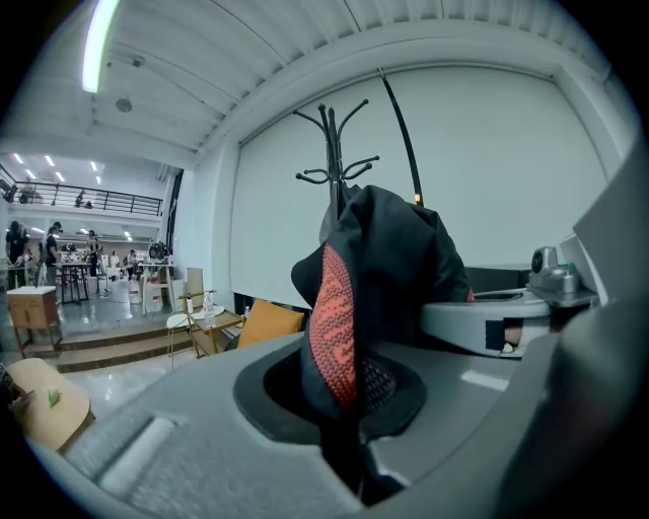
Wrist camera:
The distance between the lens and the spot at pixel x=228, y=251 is 61.6 inches.
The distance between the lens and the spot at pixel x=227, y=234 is 61.2 inches.
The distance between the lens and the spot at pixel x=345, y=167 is 35.9 inches.
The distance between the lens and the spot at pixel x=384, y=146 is 30.9 inches.
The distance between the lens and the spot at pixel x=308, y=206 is 41.4 inches.
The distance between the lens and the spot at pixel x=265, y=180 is 51.7 inches.
